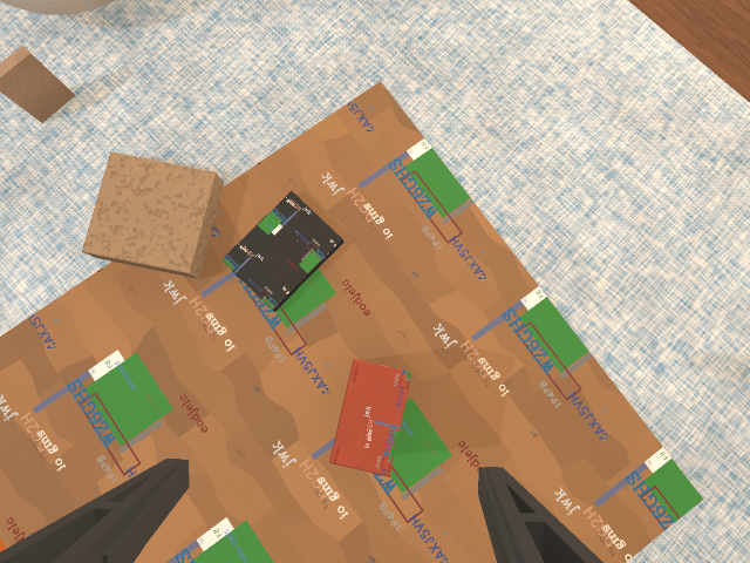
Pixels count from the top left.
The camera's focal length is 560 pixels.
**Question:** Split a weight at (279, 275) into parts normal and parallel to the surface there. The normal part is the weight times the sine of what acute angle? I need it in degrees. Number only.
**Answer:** 90

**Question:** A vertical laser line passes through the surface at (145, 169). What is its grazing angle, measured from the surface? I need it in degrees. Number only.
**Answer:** 90

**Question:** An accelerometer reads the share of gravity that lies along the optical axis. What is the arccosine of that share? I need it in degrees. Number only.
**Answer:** 9

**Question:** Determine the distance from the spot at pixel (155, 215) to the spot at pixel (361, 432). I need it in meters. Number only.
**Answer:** 0.23

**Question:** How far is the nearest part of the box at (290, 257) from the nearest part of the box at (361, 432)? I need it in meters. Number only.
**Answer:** 0.07

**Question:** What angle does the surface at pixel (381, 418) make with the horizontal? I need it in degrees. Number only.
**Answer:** 0

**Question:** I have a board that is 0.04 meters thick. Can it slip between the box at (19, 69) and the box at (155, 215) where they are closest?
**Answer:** yes

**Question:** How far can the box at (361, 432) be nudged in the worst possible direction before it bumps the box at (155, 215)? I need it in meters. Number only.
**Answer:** 0.14

